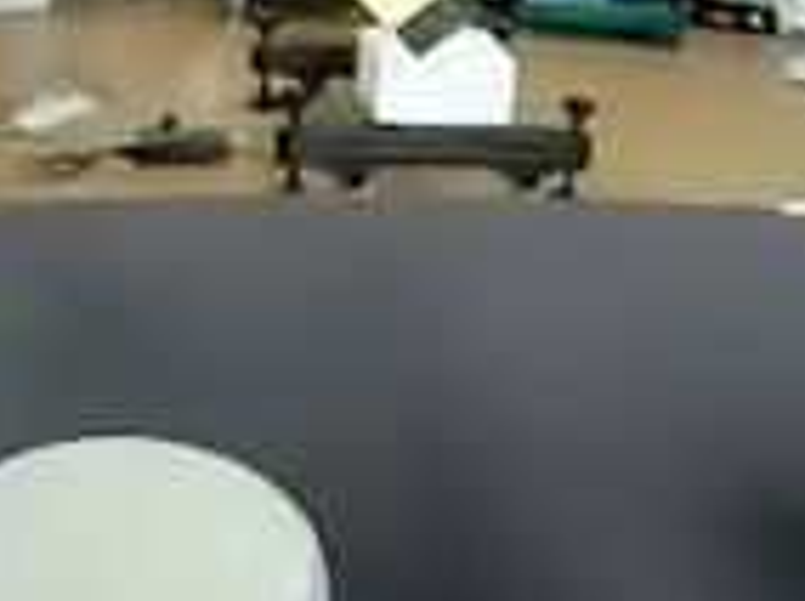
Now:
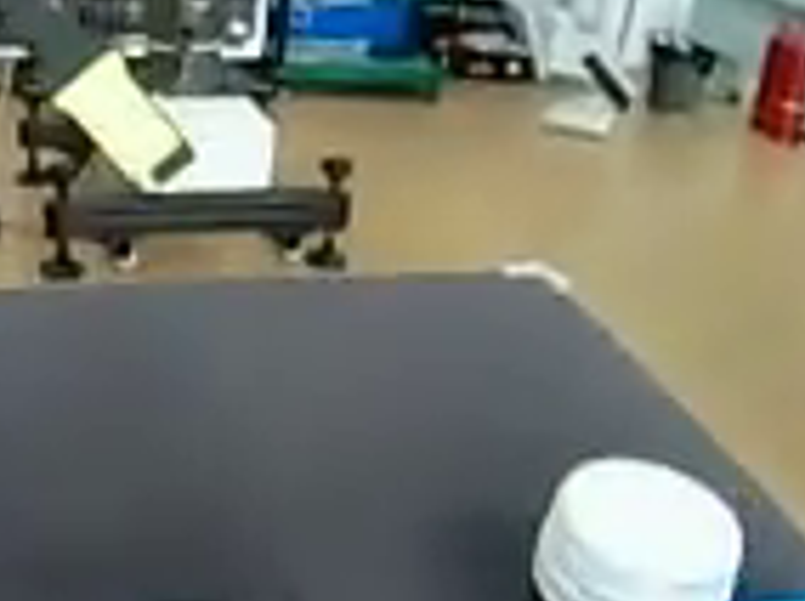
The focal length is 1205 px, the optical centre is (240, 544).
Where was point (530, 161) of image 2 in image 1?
[772, 116]
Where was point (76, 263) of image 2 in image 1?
[306, 188]
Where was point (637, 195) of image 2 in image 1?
out of view
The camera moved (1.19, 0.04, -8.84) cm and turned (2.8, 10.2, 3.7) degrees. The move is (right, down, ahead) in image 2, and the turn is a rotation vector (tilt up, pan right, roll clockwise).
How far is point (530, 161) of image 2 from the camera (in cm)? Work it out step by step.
Same point in image 1: (772, 116)
Lens distortion: too large to triangulate
Estimated depth ≈ 342.4 cm
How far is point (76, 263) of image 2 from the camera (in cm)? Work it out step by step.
Same point in image 1: (306, 188)
Lens distortion: too large to triangulate
Estimated depth ≈ 258.3 cm
